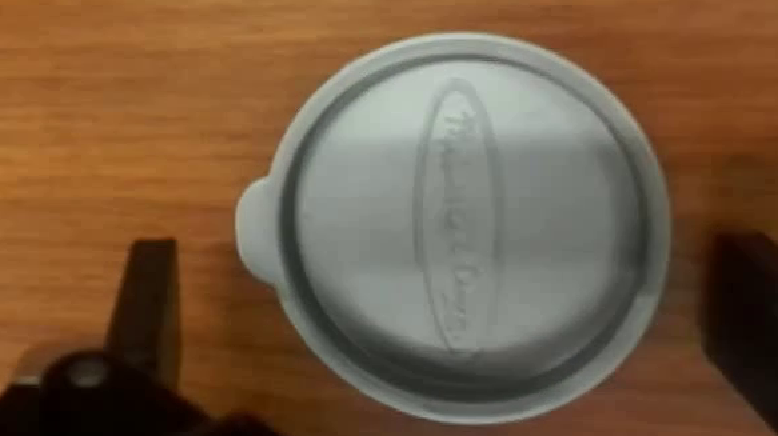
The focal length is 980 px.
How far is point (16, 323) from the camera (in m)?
0.19
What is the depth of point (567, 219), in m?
0.16
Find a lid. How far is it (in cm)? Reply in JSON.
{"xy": [454, 220], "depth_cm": 16.3}
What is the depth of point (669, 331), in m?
0.16
